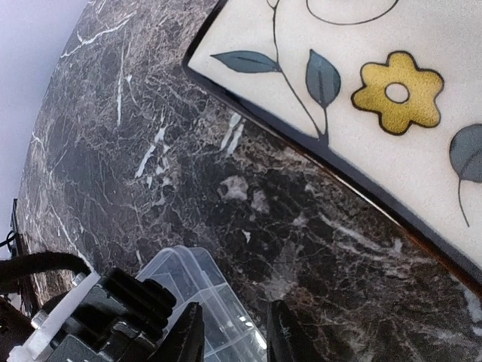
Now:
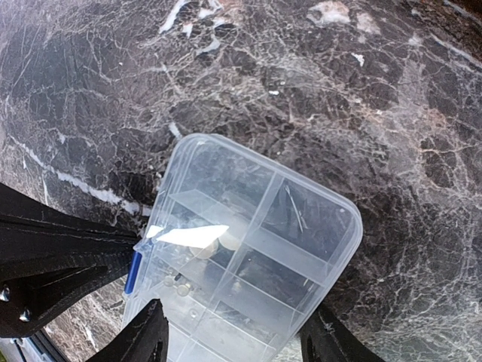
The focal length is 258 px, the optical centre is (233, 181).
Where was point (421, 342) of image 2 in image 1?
out of view
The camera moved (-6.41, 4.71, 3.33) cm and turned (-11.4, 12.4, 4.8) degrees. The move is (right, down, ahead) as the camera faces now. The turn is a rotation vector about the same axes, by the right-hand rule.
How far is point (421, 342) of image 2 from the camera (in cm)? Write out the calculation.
In image 1: out of view, so can't triangulate
Estimated depth: about 7.7 cm
